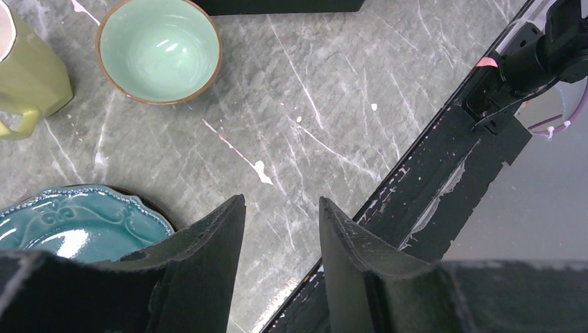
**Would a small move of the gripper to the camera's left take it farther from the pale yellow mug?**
no

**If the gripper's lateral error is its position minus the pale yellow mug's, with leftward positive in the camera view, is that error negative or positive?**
negative

